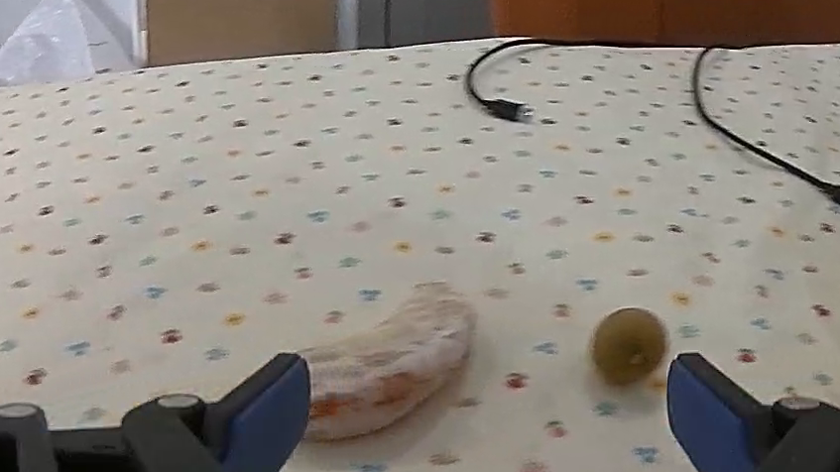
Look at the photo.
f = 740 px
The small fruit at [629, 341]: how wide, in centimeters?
2.7
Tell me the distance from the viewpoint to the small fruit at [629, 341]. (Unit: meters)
0.249
